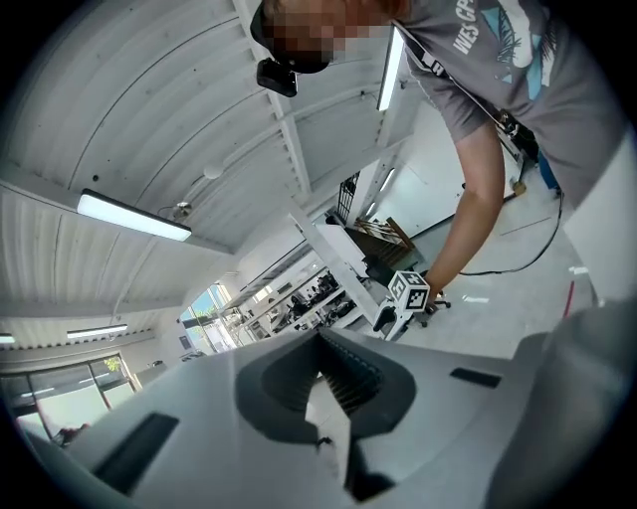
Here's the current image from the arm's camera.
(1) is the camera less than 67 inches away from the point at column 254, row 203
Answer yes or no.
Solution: no
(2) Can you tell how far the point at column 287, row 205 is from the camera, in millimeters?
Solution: around 2989 millimeters
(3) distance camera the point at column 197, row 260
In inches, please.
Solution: around 99.5 inches
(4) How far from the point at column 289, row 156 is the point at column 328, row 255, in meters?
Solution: around 1.766 meters
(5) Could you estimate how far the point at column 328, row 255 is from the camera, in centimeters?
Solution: around 266.3 centimeters
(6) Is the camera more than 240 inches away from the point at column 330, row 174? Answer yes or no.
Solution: no
